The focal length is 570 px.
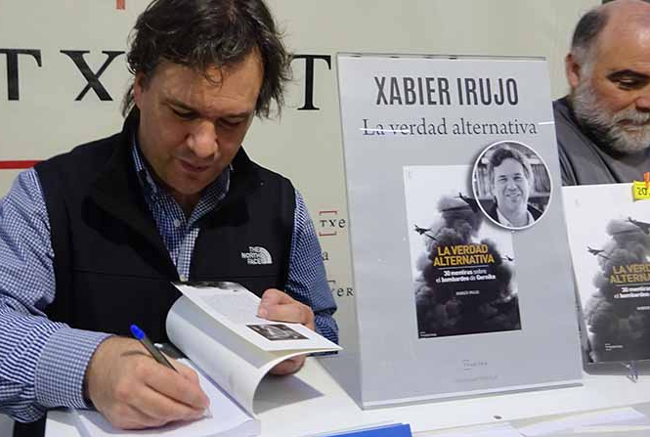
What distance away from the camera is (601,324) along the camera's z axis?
83cm

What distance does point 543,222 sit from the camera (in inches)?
31.1

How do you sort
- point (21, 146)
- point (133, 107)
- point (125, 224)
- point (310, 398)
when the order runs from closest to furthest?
1. point (310, 398)
2. point (125, 224)
3. point (133, 107)
4. point (21, 146)

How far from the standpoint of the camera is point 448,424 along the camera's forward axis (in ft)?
2.27

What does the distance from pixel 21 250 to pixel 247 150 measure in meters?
0.83

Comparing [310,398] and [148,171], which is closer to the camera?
[310,398]

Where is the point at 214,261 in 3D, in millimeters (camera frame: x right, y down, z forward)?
(-220, 85, 1122)

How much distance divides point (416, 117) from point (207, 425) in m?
0.46

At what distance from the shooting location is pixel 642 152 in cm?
117

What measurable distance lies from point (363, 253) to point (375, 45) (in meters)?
1.17

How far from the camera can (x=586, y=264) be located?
0.83 metres

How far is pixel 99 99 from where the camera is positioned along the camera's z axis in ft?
5.04

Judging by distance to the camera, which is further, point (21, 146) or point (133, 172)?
point (21, 146)

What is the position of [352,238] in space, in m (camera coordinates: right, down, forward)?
(0.03, 0.02, 0.71)

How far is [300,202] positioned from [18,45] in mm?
862

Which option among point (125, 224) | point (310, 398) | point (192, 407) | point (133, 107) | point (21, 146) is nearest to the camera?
point (192, 407)

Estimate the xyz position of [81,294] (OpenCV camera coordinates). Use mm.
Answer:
(-458, 144, 1052)

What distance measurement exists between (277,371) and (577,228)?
475 millimetres

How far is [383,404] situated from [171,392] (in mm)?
262

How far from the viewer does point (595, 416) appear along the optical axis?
732 mm

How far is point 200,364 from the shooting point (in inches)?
30.0

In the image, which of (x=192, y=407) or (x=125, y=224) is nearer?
(x=192, y=407)

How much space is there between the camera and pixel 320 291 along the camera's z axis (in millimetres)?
1270
